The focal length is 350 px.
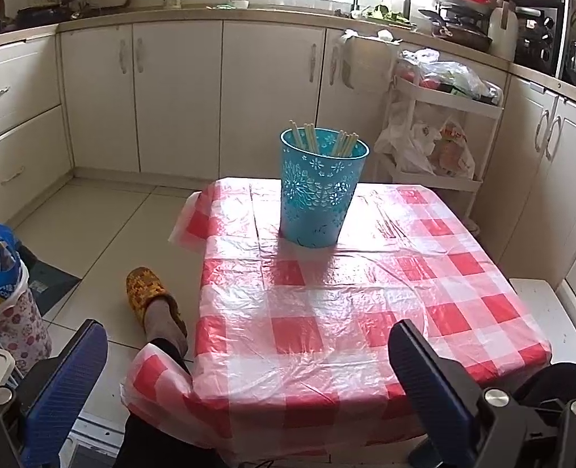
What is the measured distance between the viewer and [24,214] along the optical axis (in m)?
1.144

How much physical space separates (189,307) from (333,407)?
28.52 inches

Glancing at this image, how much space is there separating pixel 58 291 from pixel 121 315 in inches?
9.02

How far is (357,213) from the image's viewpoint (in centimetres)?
66.3

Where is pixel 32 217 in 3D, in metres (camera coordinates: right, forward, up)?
(-1.074, 1.194, 0.064)

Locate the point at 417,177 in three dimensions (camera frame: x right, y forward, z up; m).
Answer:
(0.433, 1.099, 0.182)

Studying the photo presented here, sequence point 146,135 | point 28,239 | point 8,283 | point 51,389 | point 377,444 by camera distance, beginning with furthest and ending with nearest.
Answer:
point 146,135
point 28,239
point 8,283
point 377,444
point 51,389

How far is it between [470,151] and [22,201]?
1786mm

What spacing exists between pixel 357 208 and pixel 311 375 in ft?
1.293

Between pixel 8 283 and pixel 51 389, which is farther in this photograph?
pixel 8 283

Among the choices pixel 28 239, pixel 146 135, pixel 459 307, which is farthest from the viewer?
pixel 146 135

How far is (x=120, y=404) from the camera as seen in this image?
0.683 m

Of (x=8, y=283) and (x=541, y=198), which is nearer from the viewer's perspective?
(x=8, y=283)

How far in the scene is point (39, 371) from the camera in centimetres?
7.1

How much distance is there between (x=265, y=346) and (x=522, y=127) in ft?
3.954

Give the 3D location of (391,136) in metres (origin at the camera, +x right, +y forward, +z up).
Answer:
(0.339, 1.069, 0.309)

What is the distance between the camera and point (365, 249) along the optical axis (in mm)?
568

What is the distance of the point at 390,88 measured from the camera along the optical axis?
1.089 m

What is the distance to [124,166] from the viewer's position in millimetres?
1444

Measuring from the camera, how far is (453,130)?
45.62 inches

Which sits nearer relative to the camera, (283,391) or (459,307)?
(283,391)

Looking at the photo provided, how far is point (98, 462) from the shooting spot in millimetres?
547

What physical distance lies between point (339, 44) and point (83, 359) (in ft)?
4.007
